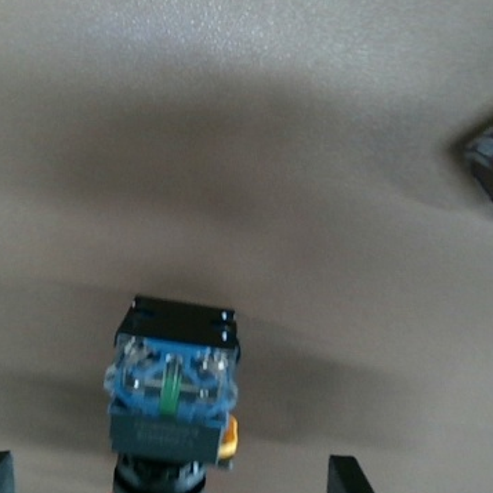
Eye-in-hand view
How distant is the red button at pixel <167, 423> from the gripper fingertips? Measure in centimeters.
~2.2 centimeters

